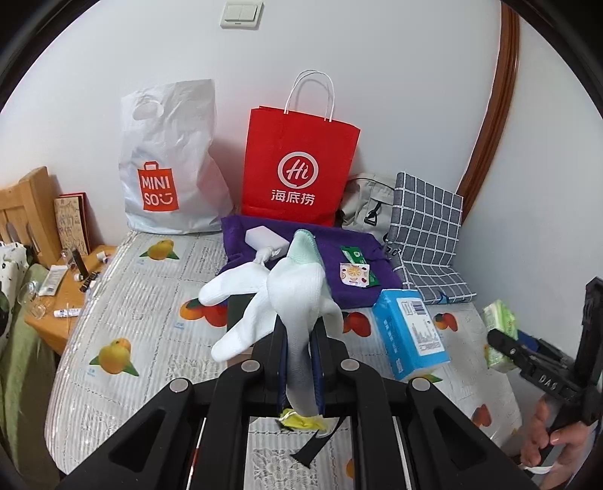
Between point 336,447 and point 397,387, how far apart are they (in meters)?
0.255

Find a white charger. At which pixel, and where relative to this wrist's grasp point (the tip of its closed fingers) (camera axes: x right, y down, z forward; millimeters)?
(263, 241), offset (-67, -75, 318)

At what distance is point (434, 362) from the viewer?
290mm

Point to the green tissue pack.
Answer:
(502, 318)

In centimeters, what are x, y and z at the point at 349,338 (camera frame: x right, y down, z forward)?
(8.7, 12.8, 36.9)

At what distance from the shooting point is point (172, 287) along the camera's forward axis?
14.30 inches

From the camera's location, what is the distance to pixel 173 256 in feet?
1.364

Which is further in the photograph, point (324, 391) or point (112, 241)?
point (112, 241)

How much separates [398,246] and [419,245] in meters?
0.069

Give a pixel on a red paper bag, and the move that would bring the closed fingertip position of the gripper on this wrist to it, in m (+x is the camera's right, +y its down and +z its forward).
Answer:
(297, 166), offset (0.000, -0.235, 0.325)

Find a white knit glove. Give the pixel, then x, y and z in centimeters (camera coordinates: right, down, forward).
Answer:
(286,297), at (-0.6, 1.7, 11.0)

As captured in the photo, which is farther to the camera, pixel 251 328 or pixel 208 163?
pixel 208 163

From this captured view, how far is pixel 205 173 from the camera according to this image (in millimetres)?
383

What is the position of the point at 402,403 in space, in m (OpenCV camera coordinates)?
(0.034, 0.046, 0.060)

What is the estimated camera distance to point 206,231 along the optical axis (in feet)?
1.553

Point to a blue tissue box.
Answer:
(410, 332)

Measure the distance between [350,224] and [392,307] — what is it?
0.296m

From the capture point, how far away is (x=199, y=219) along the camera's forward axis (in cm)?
44.7

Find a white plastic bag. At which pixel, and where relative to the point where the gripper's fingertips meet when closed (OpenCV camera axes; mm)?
(173,158), offset (-213, -212, 198)

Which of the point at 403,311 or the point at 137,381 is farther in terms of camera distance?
the point at 403,311

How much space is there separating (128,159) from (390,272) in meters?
0.589

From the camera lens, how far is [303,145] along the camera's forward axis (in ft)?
1.402

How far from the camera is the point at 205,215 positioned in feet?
1.472
